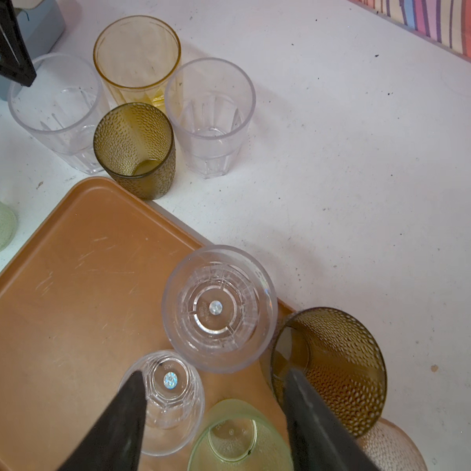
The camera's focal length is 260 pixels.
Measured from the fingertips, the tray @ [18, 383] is 26.0 centimetres away.
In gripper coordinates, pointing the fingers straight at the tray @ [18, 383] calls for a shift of 18.4 centimetres to the left and 14.9 centimetres down.
